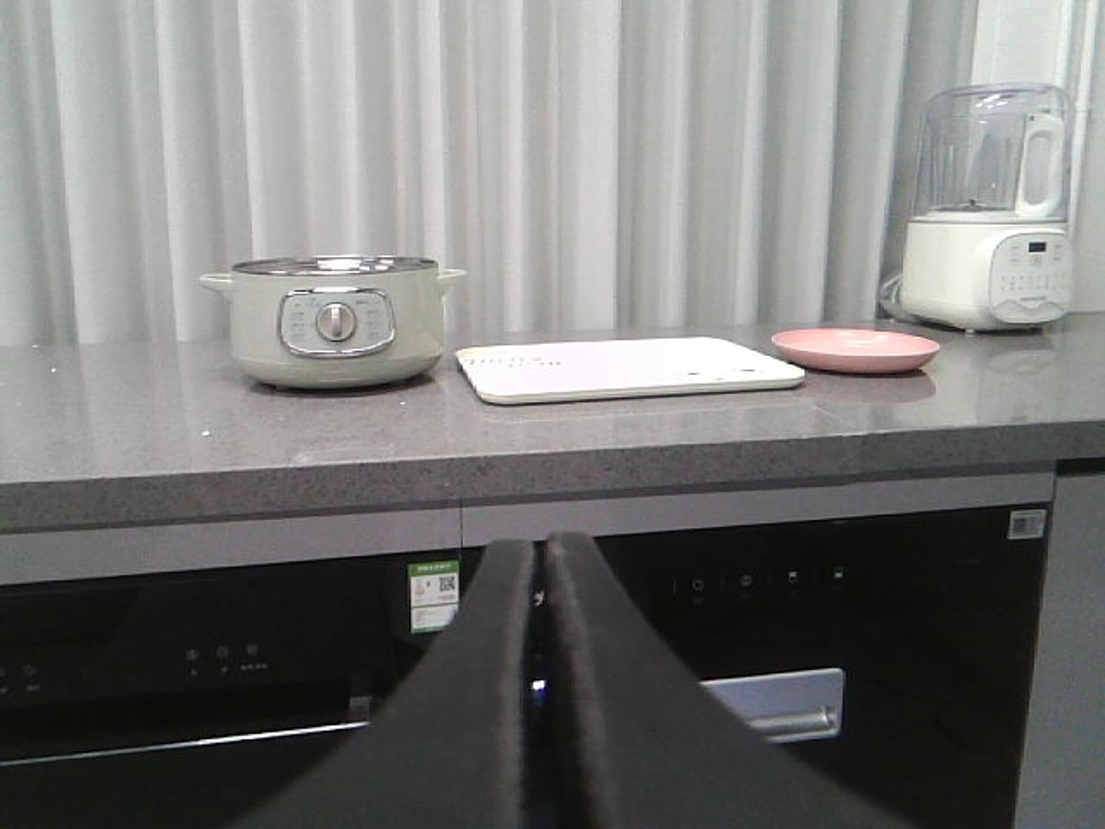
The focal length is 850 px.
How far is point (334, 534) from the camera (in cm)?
70.0
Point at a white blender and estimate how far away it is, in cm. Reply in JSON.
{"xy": [988, 246], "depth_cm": 123.4}
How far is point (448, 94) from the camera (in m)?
1.306
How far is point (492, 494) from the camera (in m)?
0.712
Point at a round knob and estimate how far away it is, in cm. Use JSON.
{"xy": [335, 320], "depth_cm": 87.2}
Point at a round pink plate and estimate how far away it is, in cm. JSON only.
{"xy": [903, 349], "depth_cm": 108.7}
